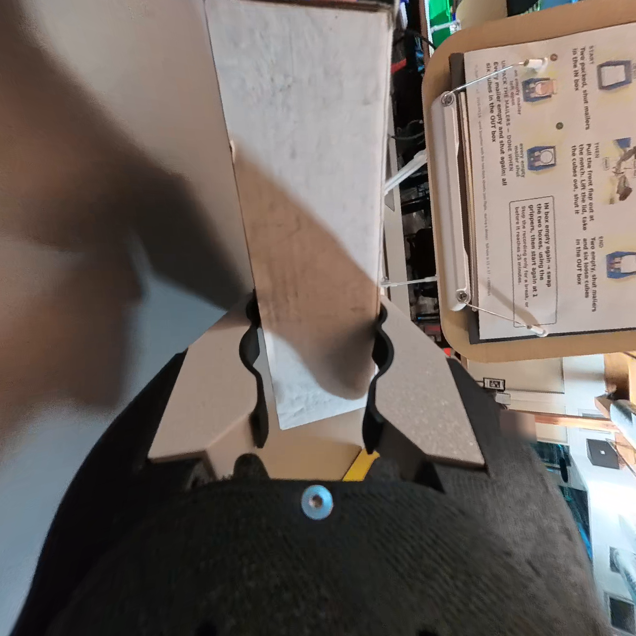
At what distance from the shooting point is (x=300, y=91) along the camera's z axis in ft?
0.258

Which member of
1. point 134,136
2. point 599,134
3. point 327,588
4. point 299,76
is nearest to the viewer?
point 327,588

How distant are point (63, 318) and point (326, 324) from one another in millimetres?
115

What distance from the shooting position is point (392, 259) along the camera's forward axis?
570 millimetres

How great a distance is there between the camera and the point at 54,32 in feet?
0.395

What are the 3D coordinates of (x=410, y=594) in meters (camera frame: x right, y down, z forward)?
(0.014, 0.041, 0.040)

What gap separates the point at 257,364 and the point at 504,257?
263mm

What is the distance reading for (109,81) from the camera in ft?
0.453

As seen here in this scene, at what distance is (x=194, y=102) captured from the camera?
0.181 meters

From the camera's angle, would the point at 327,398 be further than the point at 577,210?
No

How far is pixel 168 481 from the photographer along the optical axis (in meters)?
0.056

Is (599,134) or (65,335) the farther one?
(599,134)

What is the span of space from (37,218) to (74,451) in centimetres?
10.2

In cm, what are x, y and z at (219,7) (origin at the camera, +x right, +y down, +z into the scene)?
(-2.5, -8.0, 6.9)

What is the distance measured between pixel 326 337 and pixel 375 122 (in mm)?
78

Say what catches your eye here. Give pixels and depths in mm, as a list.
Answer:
- box (302,137): 83 mm

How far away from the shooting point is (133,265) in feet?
0.468

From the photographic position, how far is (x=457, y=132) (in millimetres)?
256
